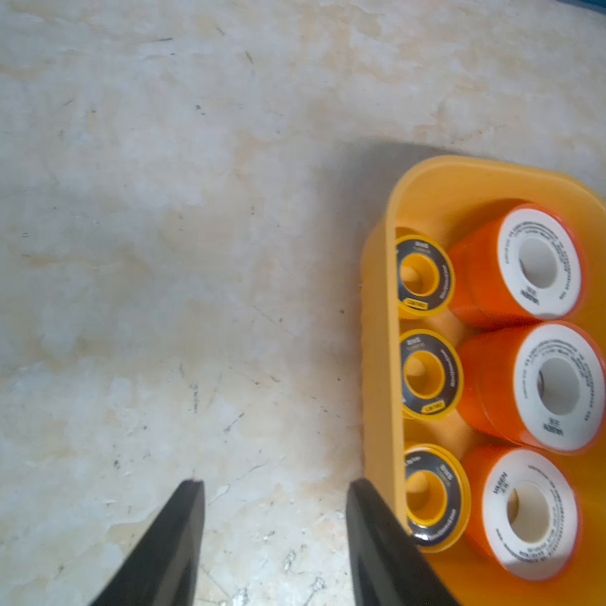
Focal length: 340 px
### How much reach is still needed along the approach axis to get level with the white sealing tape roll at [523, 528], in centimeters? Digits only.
6.5

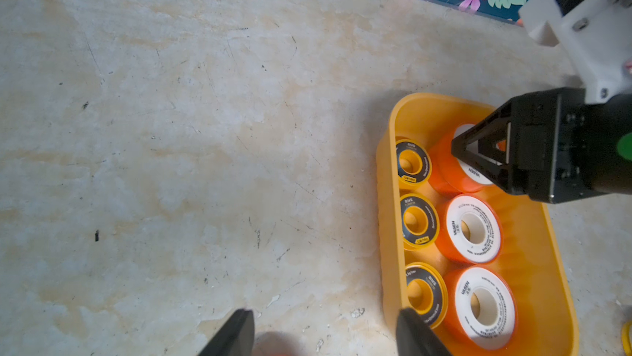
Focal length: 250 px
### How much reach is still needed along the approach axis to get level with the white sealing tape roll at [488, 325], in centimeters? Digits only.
8.9

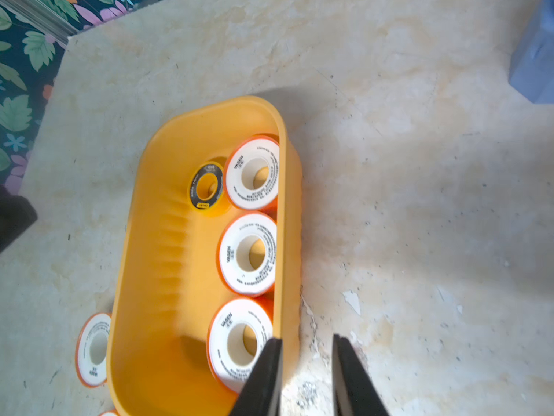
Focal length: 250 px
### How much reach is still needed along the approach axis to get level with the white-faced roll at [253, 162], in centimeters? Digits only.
17.9

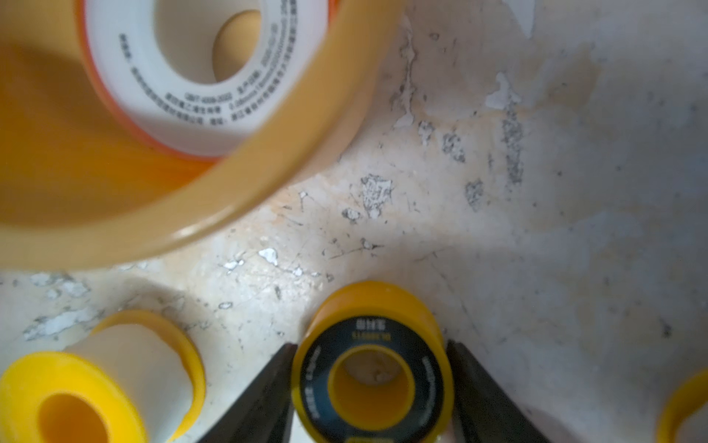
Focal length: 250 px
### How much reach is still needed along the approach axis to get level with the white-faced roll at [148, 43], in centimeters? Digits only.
1.5

